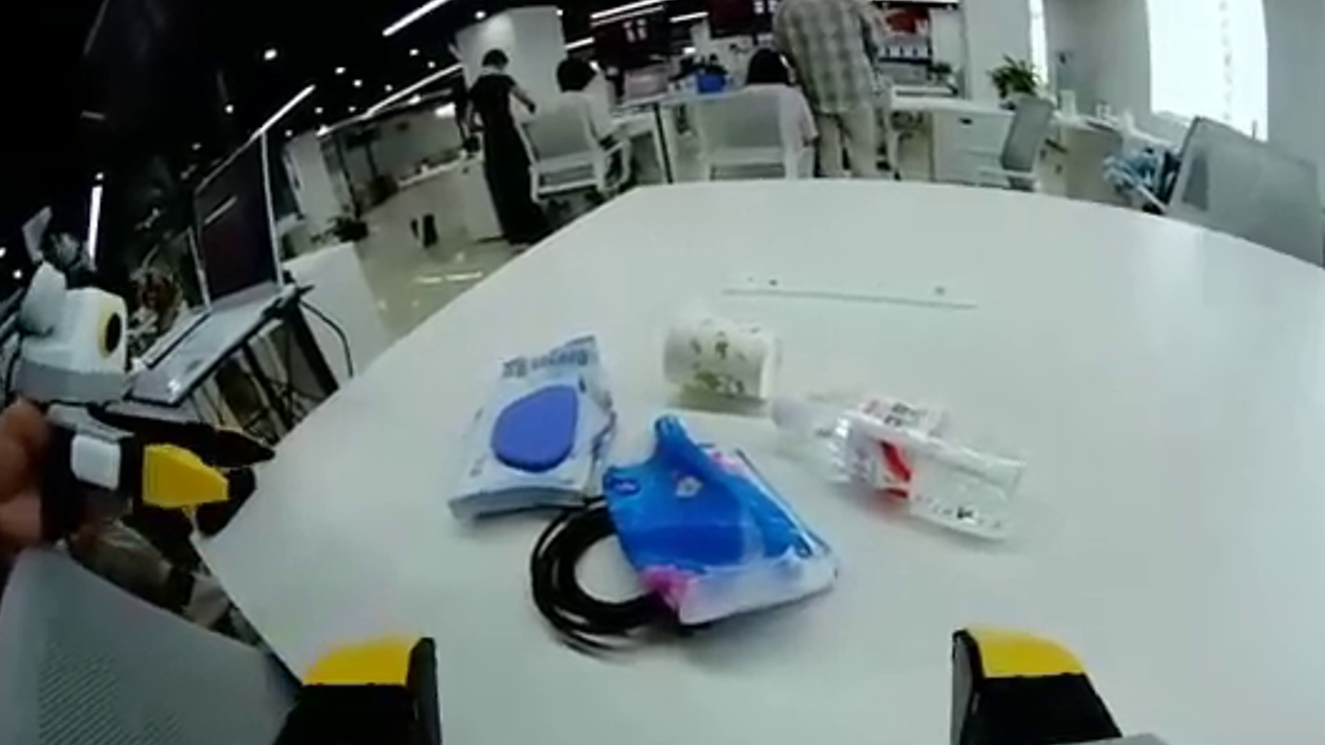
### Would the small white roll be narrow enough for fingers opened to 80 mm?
yes

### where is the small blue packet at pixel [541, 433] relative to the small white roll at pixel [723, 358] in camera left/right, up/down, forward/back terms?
144 mm to the left, then 57 mm down, then 12 mm forward

